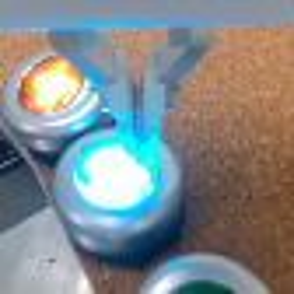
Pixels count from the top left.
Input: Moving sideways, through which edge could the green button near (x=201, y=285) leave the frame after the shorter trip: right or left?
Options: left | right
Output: right
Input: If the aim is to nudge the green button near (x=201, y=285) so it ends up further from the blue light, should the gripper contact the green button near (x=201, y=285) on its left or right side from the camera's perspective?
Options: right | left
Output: left
